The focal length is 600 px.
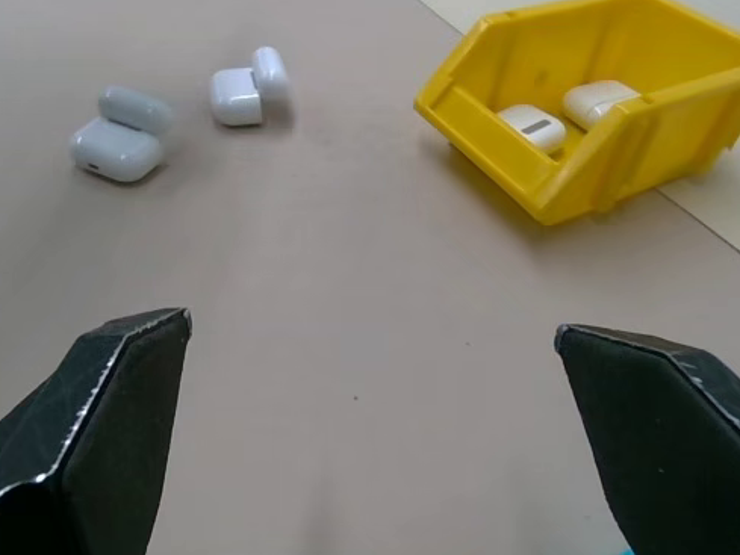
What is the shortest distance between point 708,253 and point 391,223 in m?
0.17

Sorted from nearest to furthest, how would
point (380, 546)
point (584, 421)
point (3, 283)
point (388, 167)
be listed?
point (584, 421), point (380, 546), point (3, 283), point (388, 167)

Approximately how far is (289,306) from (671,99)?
7.96 inches

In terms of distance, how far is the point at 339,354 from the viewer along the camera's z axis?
261 millimetres

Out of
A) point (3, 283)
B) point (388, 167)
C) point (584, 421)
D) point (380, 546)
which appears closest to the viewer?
point (584, 421)

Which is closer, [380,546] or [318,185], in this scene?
[380,546]

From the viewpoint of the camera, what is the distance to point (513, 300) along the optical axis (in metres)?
0.29

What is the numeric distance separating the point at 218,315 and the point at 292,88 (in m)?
0.21

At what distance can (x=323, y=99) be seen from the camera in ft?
1.35

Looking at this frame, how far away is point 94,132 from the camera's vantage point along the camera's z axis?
338mm

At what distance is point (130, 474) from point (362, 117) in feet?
1.17

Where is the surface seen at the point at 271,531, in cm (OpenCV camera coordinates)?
(-3.4, 8.9, 20.4)

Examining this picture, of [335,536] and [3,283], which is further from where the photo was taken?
[3,283]

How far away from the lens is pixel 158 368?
0.08 m

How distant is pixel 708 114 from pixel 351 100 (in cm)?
21.2

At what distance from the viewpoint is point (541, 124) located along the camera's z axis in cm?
35.1

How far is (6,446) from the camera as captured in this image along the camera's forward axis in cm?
5.6

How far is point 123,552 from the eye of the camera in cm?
6.6

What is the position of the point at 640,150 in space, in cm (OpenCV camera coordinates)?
(13.5, -6.3, 30.9)

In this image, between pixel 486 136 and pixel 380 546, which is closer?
pixel 380 546

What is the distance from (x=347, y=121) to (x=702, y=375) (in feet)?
1.14

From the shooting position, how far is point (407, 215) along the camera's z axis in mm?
330

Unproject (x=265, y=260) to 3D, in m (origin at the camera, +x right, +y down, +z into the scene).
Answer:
(-0.053, -0.008, 0.301)
